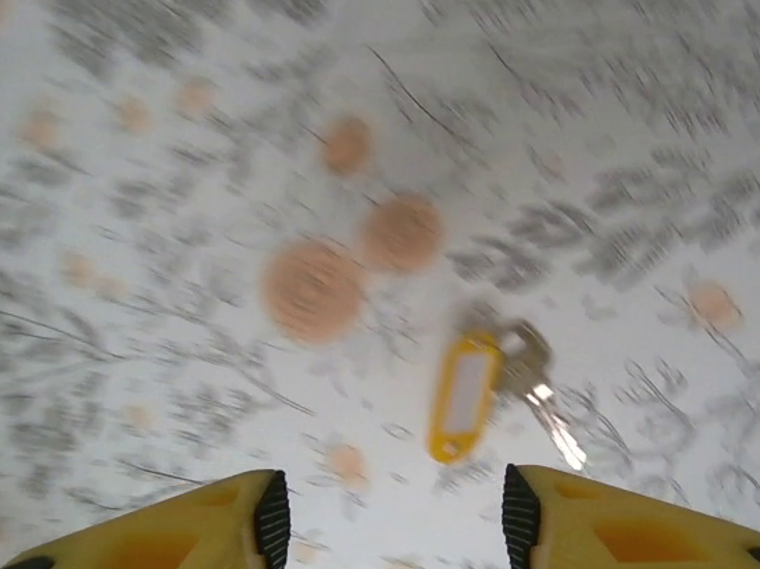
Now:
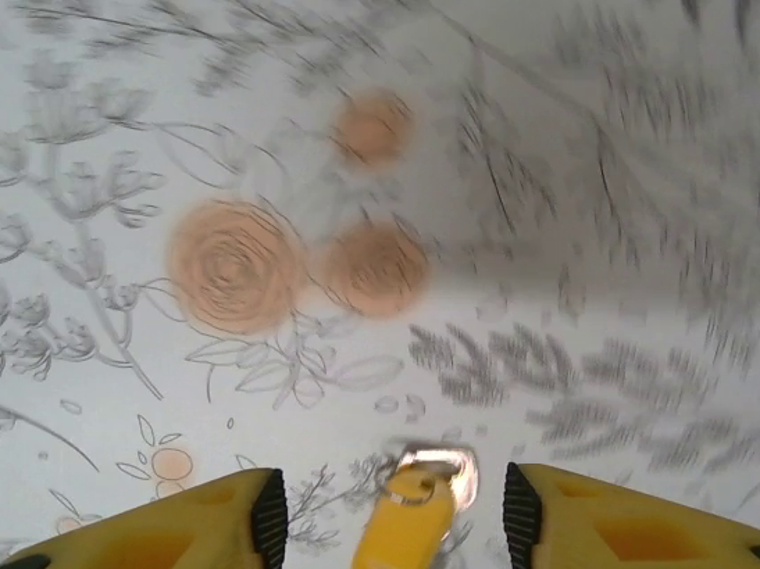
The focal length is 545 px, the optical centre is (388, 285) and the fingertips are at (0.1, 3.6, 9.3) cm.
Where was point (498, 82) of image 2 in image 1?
[403, 62]
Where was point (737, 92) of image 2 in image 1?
out of view
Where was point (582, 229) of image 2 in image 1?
[522, 114]
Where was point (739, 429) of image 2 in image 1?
[758, 176]
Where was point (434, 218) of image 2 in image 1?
[417, 173]
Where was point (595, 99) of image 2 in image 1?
[473, 27]
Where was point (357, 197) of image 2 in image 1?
[361, 194]
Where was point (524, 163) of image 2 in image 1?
[453, 97]
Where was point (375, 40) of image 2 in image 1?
[314, 92]
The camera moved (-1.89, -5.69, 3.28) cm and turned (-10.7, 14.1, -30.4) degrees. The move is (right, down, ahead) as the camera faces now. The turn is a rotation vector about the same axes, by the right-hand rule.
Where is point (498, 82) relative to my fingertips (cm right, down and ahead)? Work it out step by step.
Match in image 1: (403, 62)
Lens distortion: small
With the camera's turn undone = (403, 62) rotated by (10.7, -14.1, 30.4) degrees = (419, -55)
Disparity in y = -55 - 82 = -137 px
Pixels from centre = -55 - 285 = -340 px
Depth = (focal length × move down - pixels from centre × move ahead) / disparity = (545 × (-5.69) - (-340) × 3.28) / (-137) = (-3101.05 - (-1115.2)) / (-137) = -1985.85 / (-137) = 14.5 cm
Right of the camera = (x - centre x) × depth / focal length = (498 - 388) × 14.5 / 545 = 2.9 cm
Down from the camera = (y - centre y) × depth / focal length = (82 - 285) × 14.5 / 545 = -5.4 cm
From the fingertips = (right, down, depth) - fingertips = (2.9, -5.4, 14.5) - (0.1, 3.6, 9.3) = (2.8, -9.0, 5.2) cm
Would the fingertips close on that exact spot? no
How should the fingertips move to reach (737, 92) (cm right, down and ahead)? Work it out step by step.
Match in image 1: out of view, so can't triangulate
Estimated depth ≈ 14.2 cm
Right of the camera = (x - centre x) × depth / focal length = (737 - 388) × 14.2 / 545 = 9.1 cm
Down from the camera = (y - centre y) × depth / focal length = (92 - 285) × 14.2 / 545 = -5.0 cm
From the fingertips = (right, down, depth) - fingertips = (9.1, -5.0, 14.2) - (0.1, 3.6, 9.3) = (9.0, -8.6, 4.9) cm
Would the fingertips close on that exact spot? no
